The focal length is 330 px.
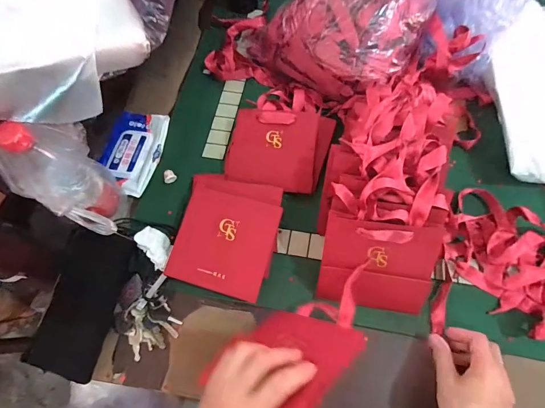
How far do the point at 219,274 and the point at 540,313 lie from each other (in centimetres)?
42.6

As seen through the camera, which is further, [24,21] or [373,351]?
[373,351]

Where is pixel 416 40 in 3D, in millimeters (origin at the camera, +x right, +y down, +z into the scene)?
(239, -271, 542)

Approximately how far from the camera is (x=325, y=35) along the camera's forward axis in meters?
0.523

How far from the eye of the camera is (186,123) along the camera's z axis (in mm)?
603

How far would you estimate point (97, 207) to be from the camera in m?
0.462

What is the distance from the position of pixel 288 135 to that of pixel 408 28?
257mm

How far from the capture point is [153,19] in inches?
17.53

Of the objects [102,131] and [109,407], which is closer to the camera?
[102,131]

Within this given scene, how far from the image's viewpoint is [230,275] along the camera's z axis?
45.7 centimetres

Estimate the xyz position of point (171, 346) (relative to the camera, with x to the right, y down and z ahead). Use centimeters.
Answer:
(-14.1, 19.9, 45.5)

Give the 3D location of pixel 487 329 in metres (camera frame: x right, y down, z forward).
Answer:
(0.297, 0.174, 0.451)

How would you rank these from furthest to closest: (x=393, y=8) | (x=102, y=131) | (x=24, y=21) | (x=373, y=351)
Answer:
(x=102, y=131) > (x=393, y=8) > (x=373, y=351) > (x=24, y=21)

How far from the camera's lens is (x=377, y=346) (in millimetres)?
440

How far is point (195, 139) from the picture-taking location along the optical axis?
1.933 feet

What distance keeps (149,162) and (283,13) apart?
0.356 meters

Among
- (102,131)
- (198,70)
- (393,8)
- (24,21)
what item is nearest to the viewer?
(24,21)

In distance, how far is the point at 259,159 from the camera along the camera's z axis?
54.3cm

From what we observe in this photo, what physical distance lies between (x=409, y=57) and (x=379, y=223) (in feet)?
1.104

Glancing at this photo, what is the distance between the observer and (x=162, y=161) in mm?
572

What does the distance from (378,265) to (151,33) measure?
0.437 m

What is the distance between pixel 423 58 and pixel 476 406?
19.88 inches

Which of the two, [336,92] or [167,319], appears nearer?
[167,319]
